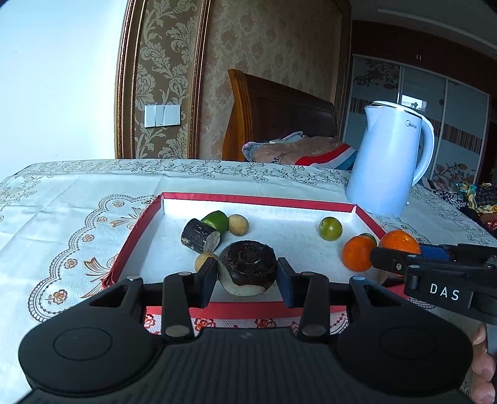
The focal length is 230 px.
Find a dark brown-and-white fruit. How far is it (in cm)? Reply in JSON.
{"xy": [245, 264], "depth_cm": 14.2}
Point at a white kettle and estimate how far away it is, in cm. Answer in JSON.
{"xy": [385, 171], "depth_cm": 40.4}
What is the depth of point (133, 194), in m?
0.39
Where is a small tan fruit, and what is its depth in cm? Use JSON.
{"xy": [239, 225], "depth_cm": 29.3}
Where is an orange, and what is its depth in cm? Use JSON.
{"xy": [356, 253], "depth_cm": 24.3}
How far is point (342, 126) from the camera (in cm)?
313.5
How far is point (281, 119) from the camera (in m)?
1.50
